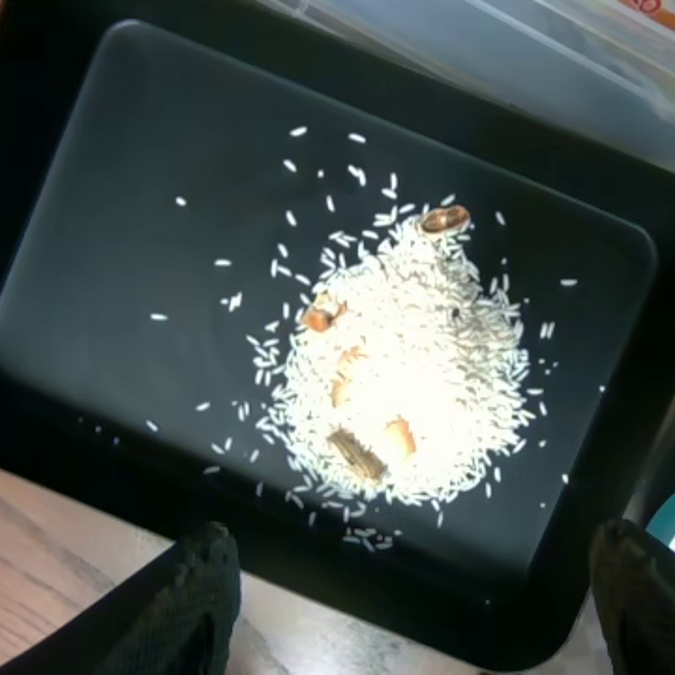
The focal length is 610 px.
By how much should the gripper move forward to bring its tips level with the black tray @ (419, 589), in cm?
10.8 centimetres
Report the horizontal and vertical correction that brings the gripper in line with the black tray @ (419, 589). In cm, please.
0.4 centimetres right and 13.0 centimetres down
